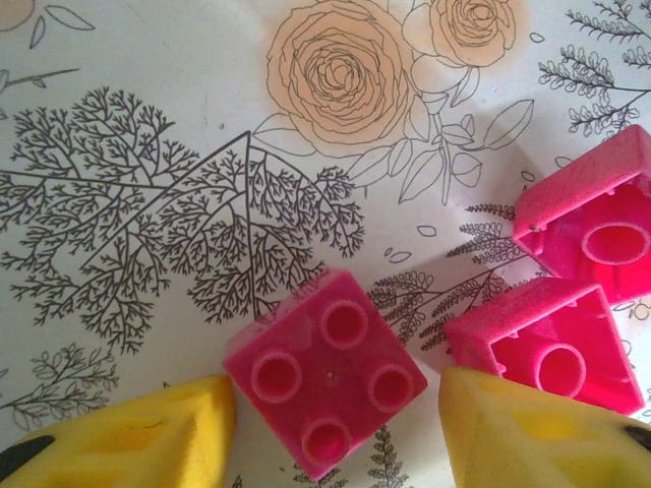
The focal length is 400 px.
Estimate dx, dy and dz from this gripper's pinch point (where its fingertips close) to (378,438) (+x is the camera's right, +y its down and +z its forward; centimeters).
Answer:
(1.1, 1.6, 0.8)

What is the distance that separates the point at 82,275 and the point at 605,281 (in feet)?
0.414

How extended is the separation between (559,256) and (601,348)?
0.025 metres

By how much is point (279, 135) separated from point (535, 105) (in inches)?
2.91

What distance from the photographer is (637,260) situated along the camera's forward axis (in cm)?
9.5

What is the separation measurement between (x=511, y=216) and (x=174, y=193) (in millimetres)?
89

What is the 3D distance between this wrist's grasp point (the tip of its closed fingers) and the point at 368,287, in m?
0.026

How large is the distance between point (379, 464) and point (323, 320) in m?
0.051

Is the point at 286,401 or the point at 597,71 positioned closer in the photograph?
the point at 286,401

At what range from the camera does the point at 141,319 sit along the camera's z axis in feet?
0.301

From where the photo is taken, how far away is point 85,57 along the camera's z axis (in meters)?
0.090

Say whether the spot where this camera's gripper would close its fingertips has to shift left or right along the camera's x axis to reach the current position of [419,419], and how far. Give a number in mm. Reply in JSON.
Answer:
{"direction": "right", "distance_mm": 22}

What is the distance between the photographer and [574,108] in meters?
0.115

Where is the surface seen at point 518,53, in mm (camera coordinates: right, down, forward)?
(54, -55, 112)

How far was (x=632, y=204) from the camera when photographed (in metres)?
0.087

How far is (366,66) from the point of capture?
10.3 centimetres

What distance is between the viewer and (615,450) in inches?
2.25

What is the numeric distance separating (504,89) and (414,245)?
52 mm

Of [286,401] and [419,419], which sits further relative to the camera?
[419,419]

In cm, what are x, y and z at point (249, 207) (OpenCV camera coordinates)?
(-1.9, -0.9, 9.7)

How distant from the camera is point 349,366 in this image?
3.09 inches

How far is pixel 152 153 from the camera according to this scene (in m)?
0.093

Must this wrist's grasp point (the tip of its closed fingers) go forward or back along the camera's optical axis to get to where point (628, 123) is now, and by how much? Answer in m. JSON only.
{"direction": "forward", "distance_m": 0.025}

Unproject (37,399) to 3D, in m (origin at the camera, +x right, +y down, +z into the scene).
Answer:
(-0.065, 0.034, 0.087)

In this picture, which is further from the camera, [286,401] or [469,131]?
[469,131]
